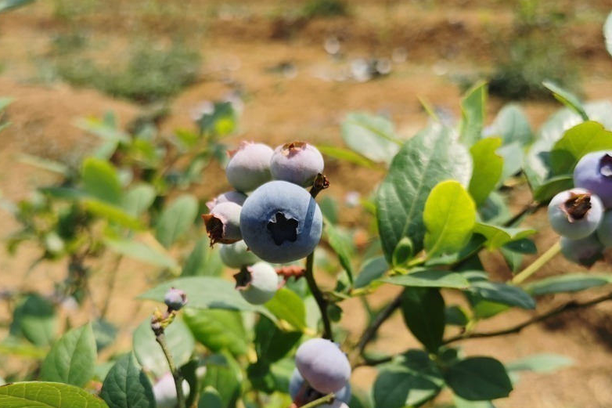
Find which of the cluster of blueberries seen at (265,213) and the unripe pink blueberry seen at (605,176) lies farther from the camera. the unripe pink blueberry
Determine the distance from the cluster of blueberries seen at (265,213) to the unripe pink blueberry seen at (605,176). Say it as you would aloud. three inches
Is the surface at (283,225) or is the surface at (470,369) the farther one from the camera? the surface at (470,369)
